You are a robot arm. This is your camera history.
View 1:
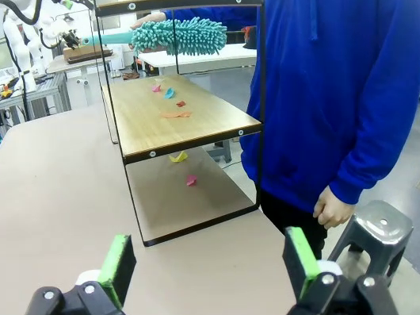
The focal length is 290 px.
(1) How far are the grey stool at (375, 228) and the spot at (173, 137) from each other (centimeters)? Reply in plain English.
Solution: A string stretched from the grey stool at (375, 228) to the spot at (173, 137) would measure 96.7 centimeters.
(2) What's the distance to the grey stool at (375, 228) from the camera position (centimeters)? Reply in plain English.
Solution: Along the camera's viewing axis, the grey stool at (375, 228) is 97.0 centimeters out.
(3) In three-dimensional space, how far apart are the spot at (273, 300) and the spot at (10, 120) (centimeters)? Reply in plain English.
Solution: The straight-line distance between the spot at (273, 300) and the spot at (10, 120) is 254.4 centimeters.
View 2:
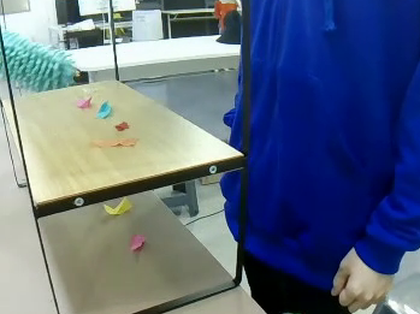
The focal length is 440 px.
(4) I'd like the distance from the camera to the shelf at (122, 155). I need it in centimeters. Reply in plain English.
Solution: From the viewpoint of this photo, the shelf at (122, 155) is 42.3 centimeters away.
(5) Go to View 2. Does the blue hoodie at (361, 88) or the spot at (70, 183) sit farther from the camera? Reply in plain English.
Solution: For the blue hoodie at (361, 88) versus the spot at (70, 183), the deeper object is the blue hoodie at (361, 88).
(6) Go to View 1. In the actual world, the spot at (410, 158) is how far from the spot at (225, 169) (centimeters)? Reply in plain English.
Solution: distance from the spot at (410, 158) to the spot at (225, 169) is roughly 168.7 centimeters
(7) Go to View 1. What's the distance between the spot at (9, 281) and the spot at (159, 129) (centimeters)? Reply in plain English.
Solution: In the real scene, the spot at (9, 281) and the spot at (159, 129) are separated by 34.8 centimeters, point to point.
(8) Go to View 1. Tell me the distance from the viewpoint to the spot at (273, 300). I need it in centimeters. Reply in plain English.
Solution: The estimated depth of the spot at (273, 300) from the camera is 33.4 centimeters.
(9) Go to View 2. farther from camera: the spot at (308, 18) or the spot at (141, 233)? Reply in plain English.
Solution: Of the pair the spot at (308, 18) and the spot at (141, 233), the one farther out is the spot at (141, 233).
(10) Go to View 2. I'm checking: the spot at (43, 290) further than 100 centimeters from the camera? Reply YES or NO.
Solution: NO
